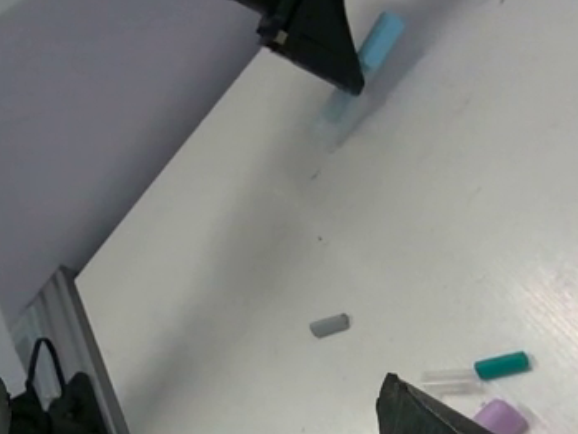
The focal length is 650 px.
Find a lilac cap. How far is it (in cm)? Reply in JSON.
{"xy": [500, 418], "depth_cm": 39.8}
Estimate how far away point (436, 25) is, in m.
0.574
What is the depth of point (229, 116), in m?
0.746
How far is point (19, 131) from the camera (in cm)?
75.5
